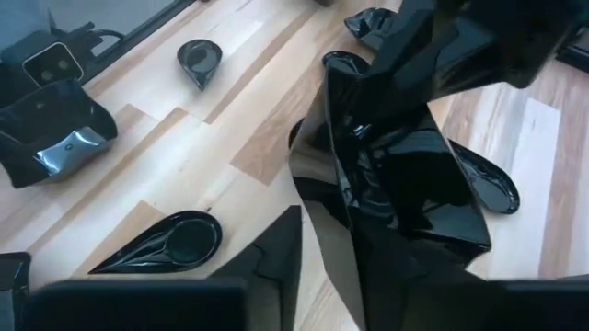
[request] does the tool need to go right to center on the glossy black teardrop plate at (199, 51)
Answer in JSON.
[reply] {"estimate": false}
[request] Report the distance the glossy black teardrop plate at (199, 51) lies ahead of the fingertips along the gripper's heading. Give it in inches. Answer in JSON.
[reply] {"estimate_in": 10.9}
